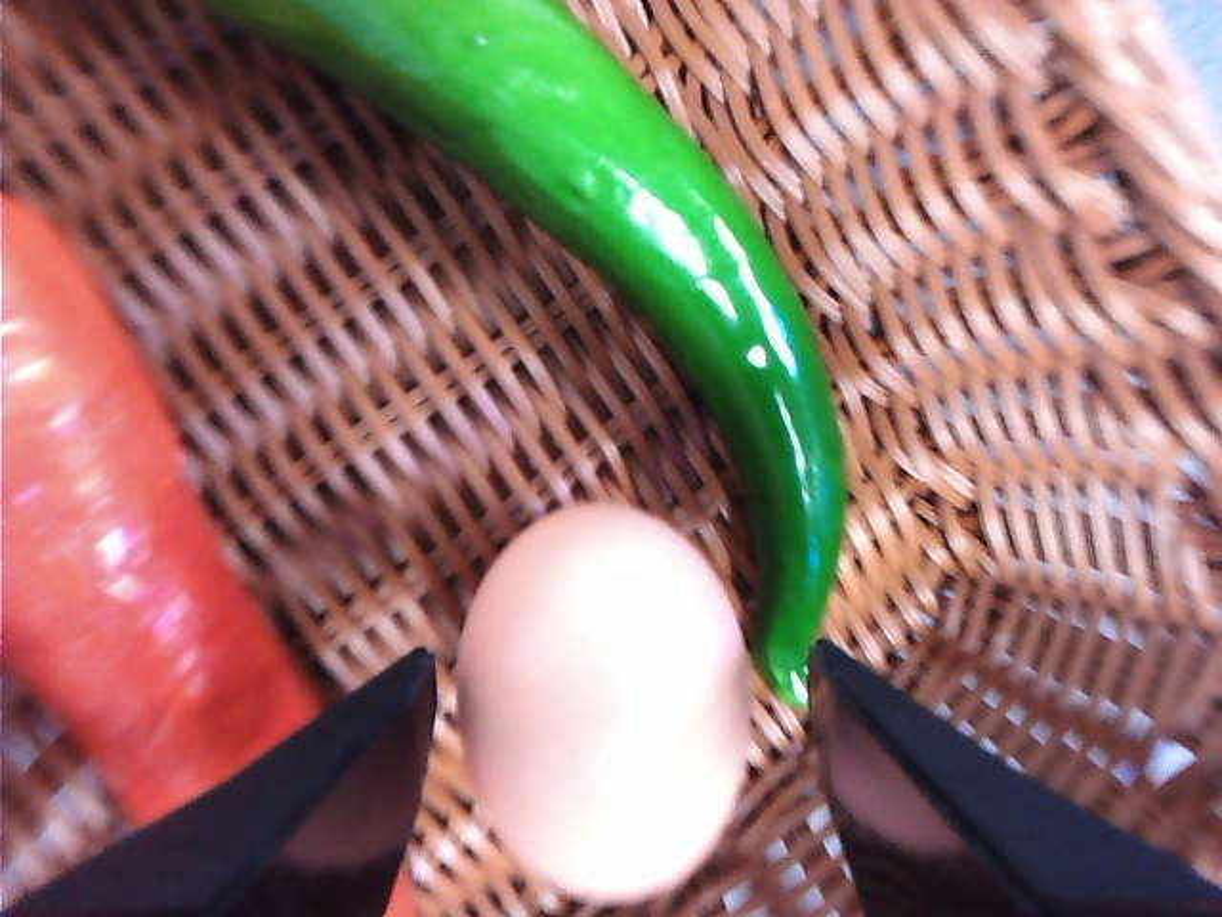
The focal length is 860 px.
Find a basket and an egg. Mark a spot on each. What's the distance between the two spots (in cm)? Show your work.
Basket: pixel (982, 182), depth ~ 12.4 cm
Egg: pixel (604, 682), depth ~ 11.8 cm
Gap across the image ~ 8.8 cm
Depth gap = 12.4 - 11.8 = 0.6 cm
Straight-line distance = sqrt(gap across the image**2 + depth gap**2) = sqrt(8.8**2 + 0.6**2) = 8.8 cm
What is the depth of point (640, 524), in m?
0.128
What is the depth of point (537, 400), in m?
0.154
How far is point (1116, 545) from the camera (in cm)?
15.0
